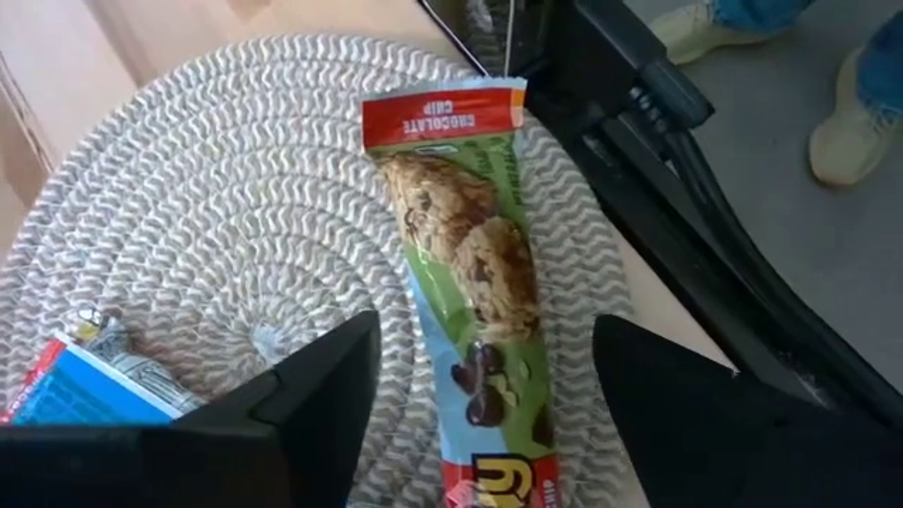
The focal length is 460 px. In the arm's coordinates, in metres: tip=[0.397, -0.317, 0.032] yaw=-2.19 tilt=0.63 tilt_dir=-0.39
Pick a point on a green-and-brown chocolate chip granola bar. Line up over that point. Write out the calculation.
Green-and-brown chocolate chip granola bar: pixel (471, 268)
Spot straight below the gripper: (497, 338)
Offset right in the image ≈ -0.005 m
Offset up in the image ≈ 0.015 m
Image right, in the arm's axes = (cos(yaw), sin(yaw)) = (cos(-2.19), sin(-2.19)) = (-0.580, -0.814)
Image up, in the arm's axes = (-sin(yaw), cos(yaw)) = (0.814, -0.580)
Move = offset right · image right + offset up · image up = -0.005 · (-0.580, -0.814) + 0.015 · (0.814, -0.580) = (0.015, -0.005) m
New position = tip + move = (0.397, -0.317) + (0.015, -0.005) = (0.412, -0.322) m
Distance to move = √(0.015² + (-0.005)²) = 0.016 m
Already lined up (within 0.02 m)? 0.016 < 0.02, so yes
